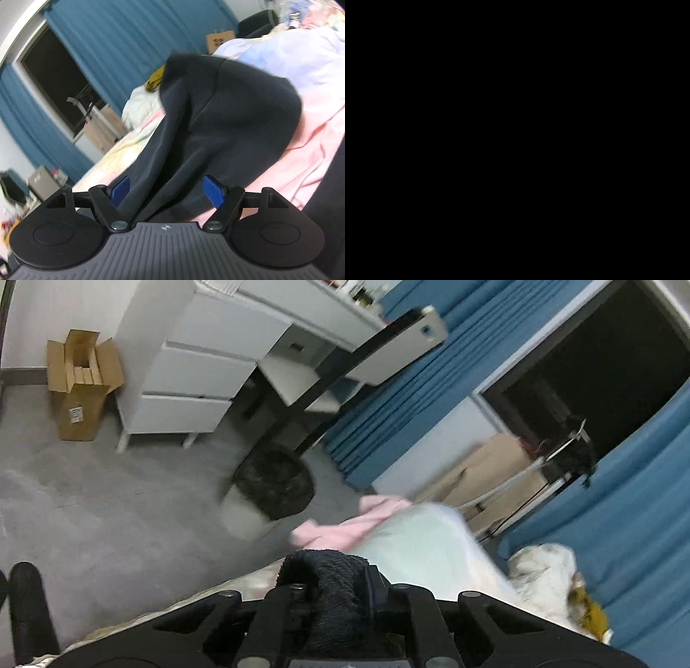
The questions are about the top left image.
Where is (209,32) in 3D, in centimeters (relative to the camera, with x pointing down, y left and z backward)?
(-117.9, -46.9, -145.0)

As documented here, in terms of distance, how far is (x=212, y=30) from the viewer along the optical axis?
144.0 centimetres

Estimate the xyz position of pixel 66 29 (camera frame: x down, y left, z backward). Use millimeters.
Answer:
(-1231, 1131, -1204)

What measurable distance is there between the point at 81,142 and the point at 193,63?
1.897 meters

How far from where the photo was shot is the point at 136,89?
1.546 metres

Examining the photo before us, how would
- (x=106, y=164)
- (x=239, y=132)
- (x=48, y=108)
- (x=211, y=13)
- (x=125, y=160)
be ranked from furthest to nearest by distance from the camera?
(x=48, y=108) → (x=211, y=13) → (x=106, y=164) → (x=125, y=160) → (x=239, y=132)

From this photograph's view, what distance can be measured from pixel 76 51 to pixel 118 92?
694 millimetres

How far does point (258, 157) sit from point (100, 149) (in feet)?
5.758

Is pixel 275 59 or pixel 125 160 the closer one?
pixel 275 59

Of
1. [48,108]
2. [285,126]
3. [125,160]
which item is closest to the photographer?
[285,126]

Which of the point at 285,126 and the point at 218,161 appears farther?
the point at 218,161

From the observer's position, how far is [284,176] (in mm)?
153

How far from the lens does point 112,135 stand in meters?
1.627

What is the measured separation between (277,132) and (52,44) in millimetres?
2265

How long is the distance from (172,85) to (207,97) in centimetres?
6.5

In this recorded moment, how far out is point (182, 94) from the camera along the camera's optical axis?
0.250 metres

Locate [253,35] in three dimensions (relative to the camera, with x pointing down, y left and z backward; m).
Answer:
(-0.750, -0.620, -0.848)

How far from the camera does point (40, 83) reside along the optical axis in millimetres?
1483

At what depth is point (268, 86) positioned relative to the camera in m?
0.169

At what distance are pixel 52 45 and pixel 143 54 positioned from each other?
1.217 metres

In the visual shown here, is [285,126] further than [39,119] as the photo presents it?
No

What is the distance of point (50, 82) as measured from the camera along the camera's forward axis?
4.974ft

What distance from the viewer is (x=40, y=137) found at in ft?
5.116
